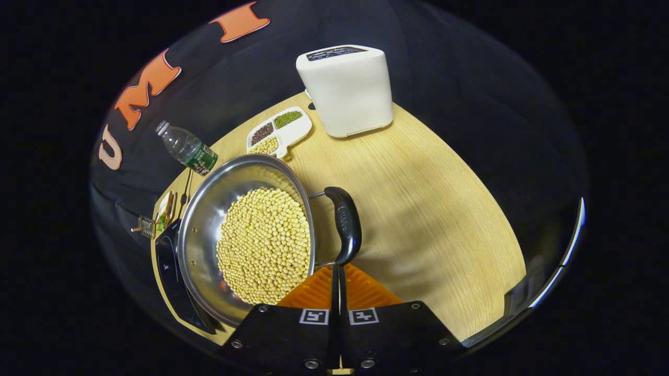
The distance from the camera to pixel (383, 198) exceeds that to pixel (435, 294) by 78 mm.
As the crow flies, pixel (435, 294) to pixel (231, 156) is 525 mm.
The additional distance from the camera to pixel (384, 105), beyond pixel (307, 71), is 56 mm.
